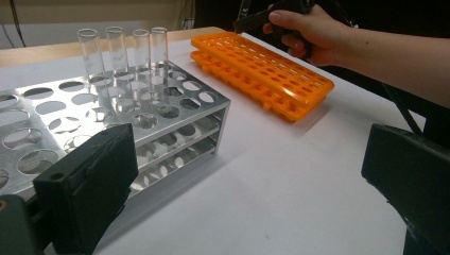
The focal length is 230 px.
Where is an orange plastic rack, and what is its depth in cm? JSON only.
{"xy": [281, 84], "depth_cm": 34.4}
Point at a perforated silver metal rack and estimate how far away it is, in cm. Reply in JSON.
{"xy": [55, 113], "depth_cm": 16.4}
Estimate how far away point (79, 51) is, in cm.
43.0
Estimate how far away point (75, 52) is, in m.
0.425
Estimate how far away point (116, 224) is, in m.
0.186
